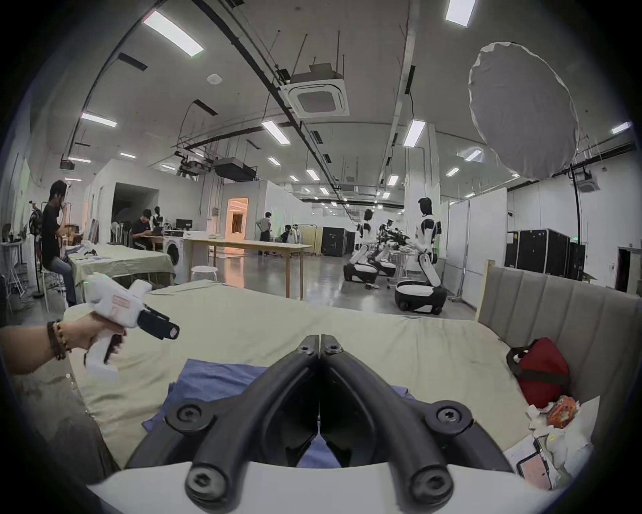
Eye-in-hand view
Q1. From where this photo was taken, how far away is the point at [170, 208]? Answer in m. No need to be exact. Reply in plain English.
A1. The distance from the camera to the point at [170, 208] is 5.5 m.

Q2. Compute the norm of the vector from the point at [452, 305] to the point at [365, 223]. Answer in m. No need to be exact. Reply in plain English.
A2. In the real scene, the point at [452, 305] and the point at [365, 223] are separated by 2.3 m, point to point.

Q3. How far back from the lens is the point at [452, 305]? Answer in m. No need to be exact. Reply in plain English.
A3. The distance from the camera to the point at [452, 305] is 2.5 m.

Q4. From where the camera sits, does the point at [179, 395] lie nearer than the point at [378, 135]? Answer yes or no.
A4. Yes.

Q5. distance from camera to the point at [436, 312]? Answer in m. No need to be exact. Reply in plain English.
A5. The depth of the point at [436, 312] is 2.1 m.

